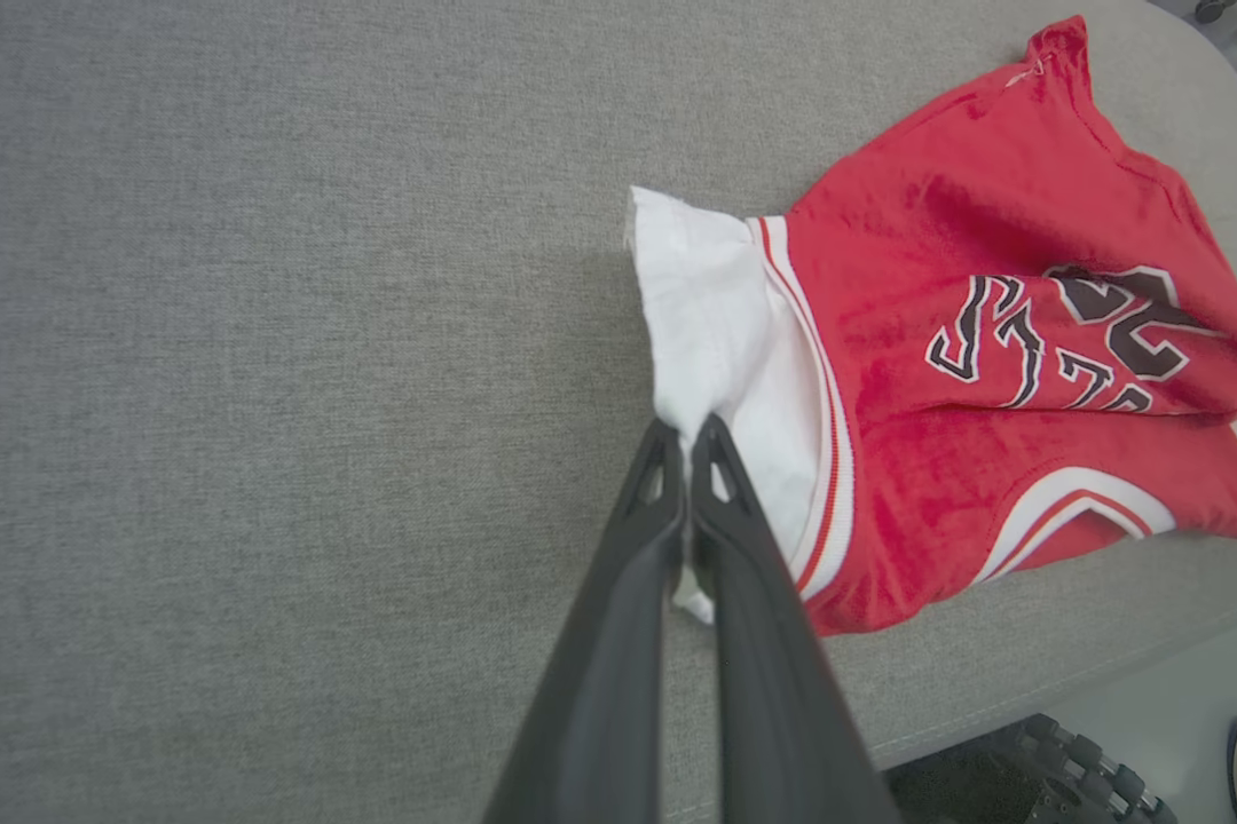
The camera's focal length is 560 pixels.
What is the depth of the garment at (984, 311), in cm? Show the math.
Physical size ≈ 20.8 cm
Opposite edges: (908, 118), (1080, 553)
Apparent size = √((1080 - 908)² + (553 - 118)²) = 468 px
Distance from the camera = focal length · physical size / apparent size = 560 · 20.8 / 468 = 24.9 cm
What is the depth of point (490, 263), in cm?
18.7
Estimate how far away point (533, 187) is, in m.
0.20
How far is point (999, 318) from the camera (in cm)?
23.5
